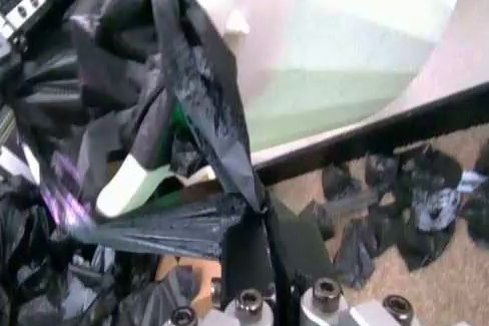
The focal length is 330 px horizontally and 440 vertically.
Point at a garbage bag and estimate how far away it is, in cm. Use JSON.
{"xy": [338, 184], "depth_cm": 57.1}
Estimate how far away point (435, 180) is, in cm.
44.9
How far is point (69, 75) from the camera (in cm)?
19.3
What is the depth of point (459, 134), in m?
0.458
